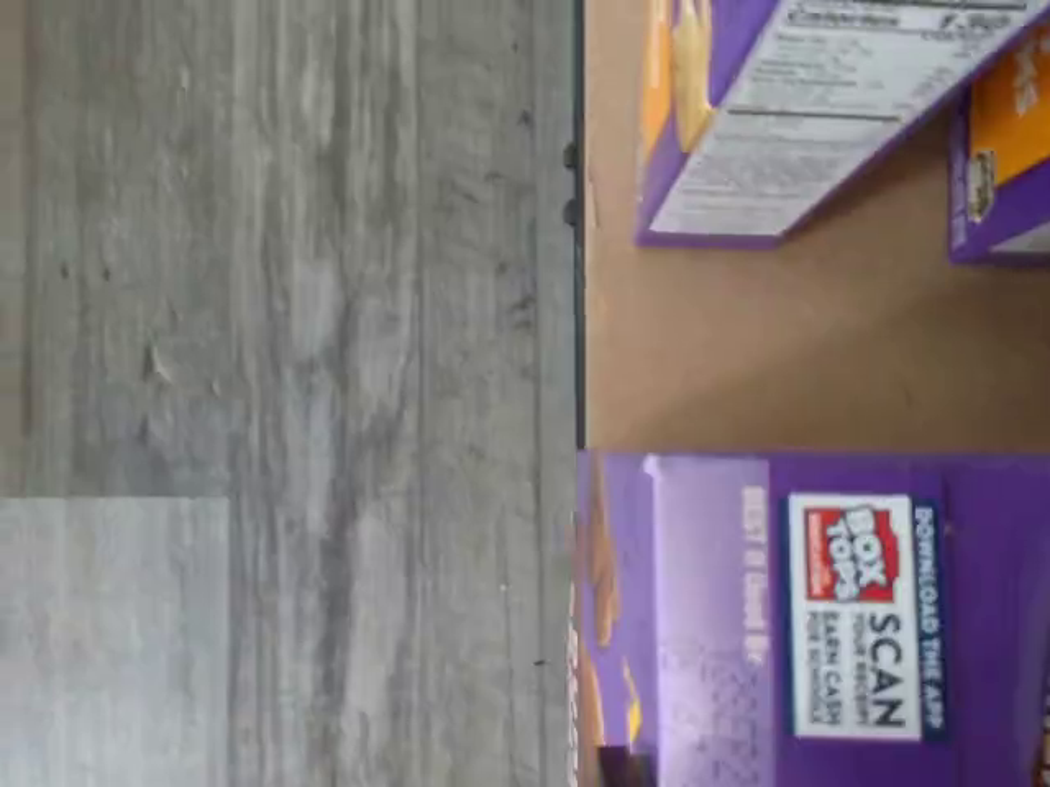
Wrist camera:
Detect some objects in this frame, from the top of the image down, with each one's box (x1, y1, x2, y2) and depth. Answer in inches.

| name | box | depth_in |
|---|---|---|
| purple snack box | [637, 0, 1048, 248] | 8.1 |
| purple snack box | [950, 25, 1050, 266] | 11.8 |

